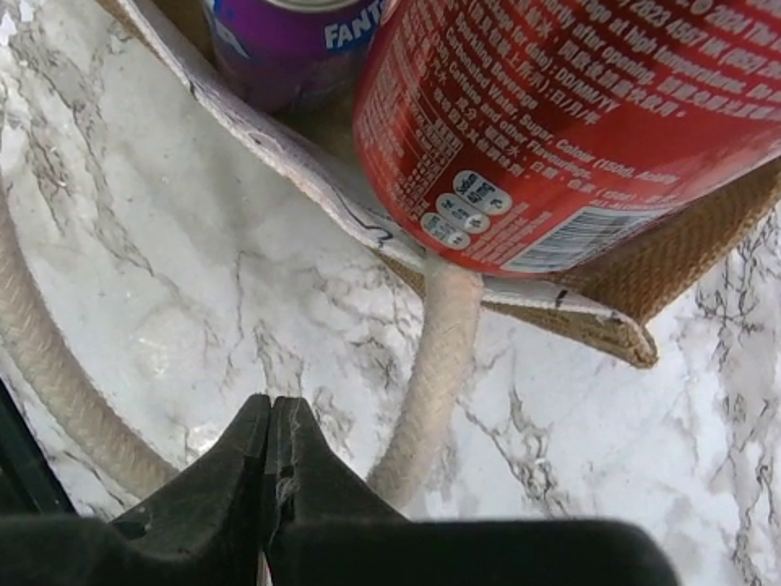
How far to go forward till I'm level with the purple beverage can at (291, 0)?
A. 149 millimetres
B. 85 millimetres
B.
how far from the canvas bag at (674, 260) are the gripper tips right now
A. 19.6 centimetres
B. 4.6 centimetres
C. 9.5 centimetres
C.
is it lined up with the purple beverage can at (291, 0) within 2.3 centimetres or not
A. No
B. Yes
A.
